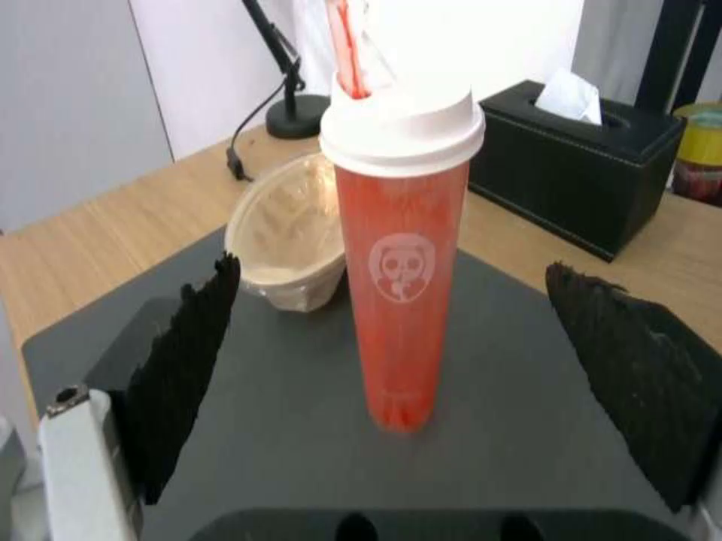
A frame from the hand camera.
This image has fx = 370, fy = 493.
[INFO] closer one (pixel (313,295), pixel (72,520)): pixel (72,520)
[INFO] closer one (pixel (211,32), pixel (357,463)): pixel (357,463)
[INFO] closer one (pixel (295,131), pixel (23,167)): pixel (295,131)
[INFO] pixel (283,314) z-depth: 37.0cm
